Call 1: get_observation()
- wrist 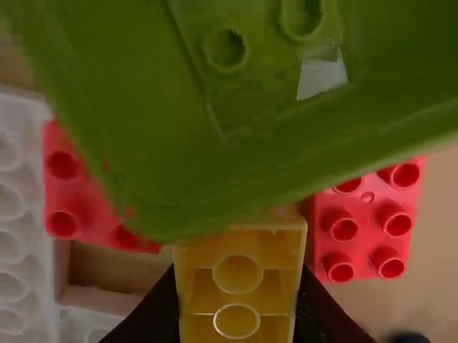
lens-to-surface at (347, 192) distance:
8.1 centimeters.
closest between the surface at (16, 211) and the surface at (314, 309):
The surface at (314, 309).
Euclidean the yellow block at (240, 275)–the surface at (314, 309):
2.0 centimeters.
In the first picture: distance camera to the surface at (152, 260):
10.3 centimeters.
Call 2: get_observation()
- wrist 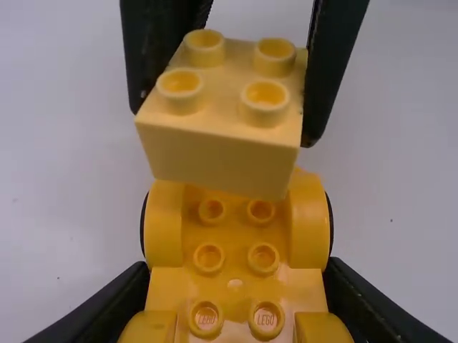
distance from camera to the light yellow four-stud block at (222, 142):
5.4 centimeters.
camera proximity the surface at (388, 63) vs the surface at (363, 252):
The surface at (363, 252).
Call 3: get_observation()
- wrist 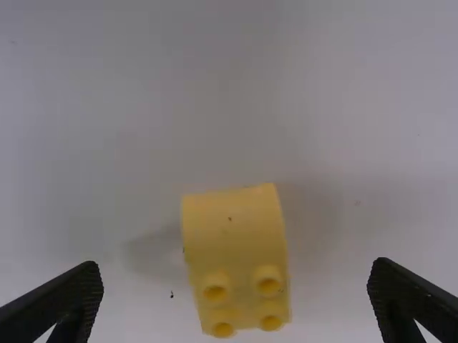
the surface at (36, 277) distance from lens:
10.8 centimeters.
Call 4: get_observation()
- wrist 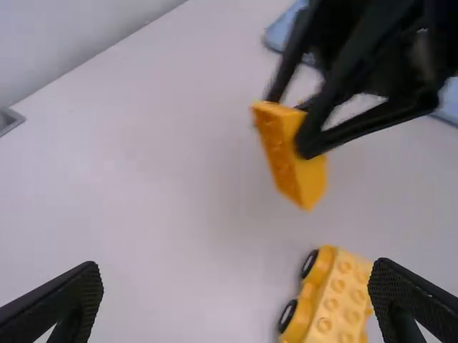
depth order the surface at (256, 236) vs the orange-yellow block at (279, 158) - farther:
The surface at (256, 236).
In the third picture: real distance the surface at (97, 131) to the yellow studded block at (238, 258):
5.9 centimeters.
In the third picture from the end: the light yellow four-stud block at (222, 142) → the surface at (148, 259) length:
4.7 centimeters.
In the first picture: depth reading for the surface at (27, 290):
9.5 centimeters.
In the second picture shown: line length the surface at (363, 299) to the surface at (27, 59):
24.3 centimeters.
